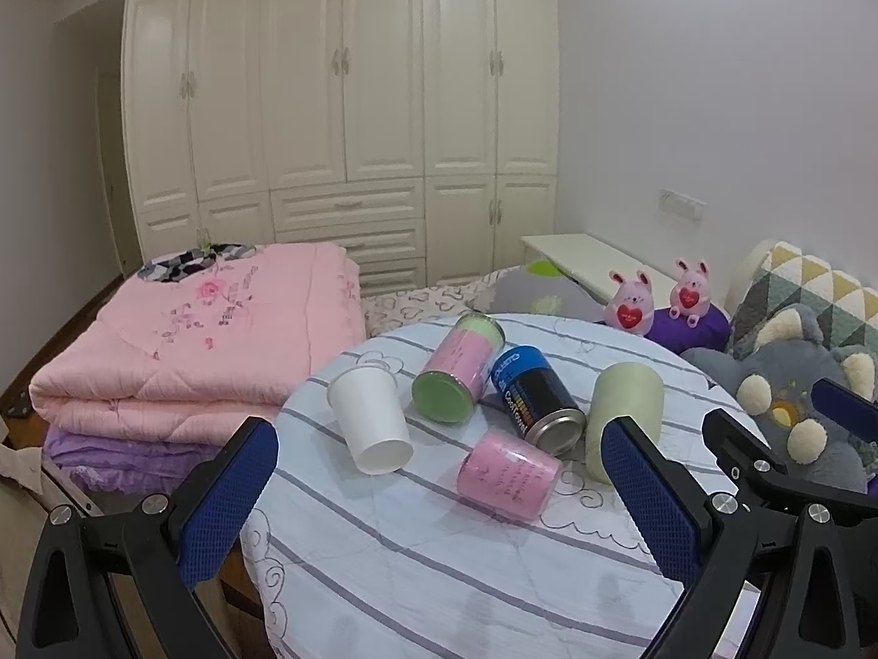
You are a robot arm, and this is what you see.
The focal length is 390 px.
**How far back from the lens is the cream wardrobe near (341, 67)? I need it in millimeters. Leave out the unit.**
1591

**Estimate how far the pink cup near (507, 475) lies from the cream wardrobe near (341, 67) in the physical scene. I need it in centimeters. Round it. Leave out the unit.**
191

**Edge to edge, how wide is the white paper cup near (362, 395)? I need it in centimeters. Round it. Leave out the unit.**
6

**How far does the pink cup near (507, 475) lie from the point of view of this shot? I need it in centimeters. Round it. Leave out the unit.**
27

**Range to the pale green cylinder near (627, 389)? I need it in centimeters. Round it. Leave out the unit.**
33

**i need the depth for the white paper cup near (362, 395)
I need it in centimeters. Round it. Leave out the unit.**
34

